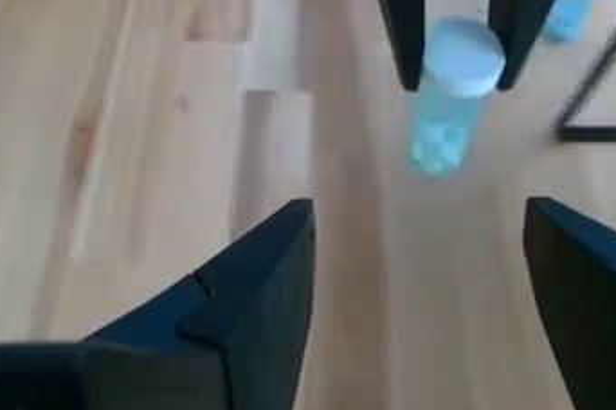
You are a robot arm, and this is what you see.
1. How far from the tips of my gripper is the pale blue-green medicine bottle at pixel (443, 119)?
Approx. 0.091 meters.
